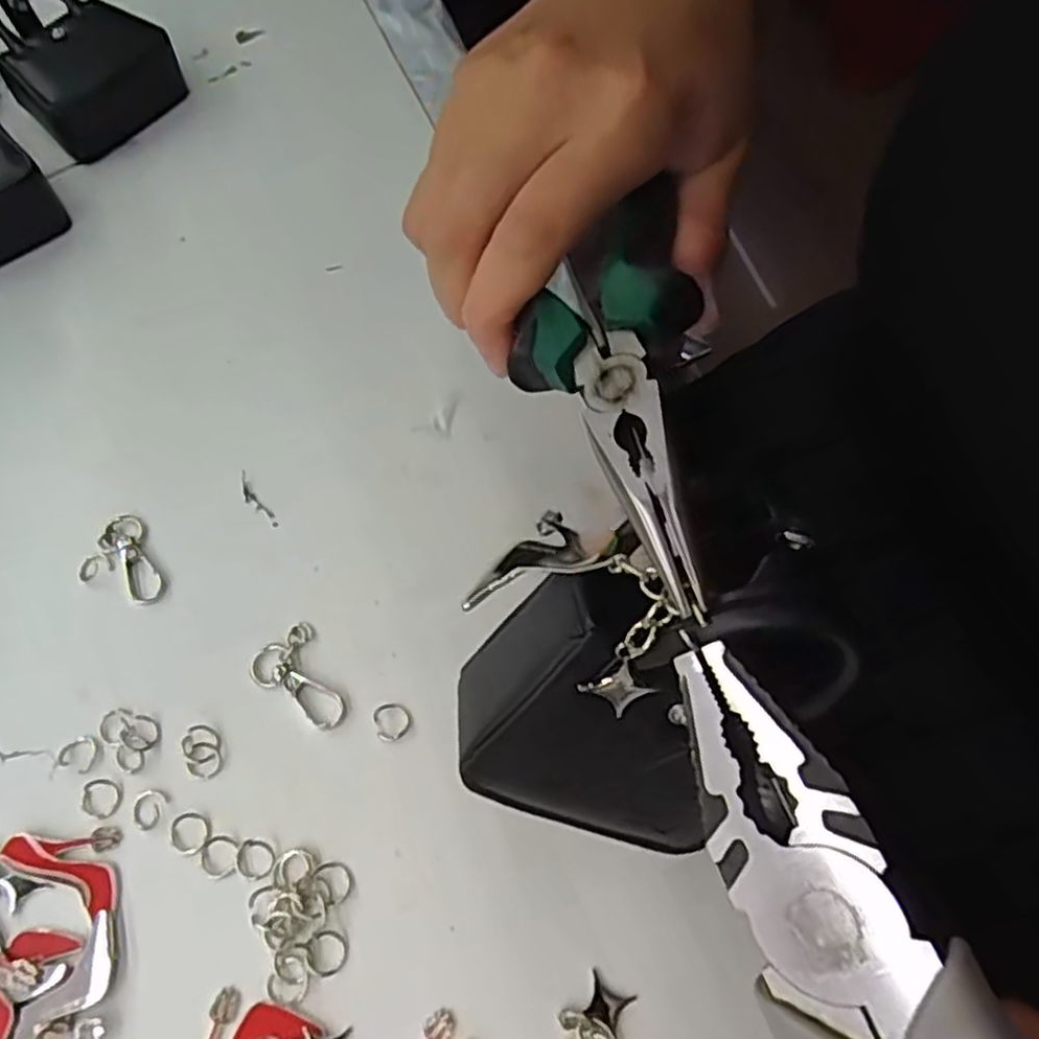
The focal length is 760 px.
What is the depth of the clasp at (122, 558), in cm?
29.5
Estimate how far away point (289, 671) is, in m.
0.266
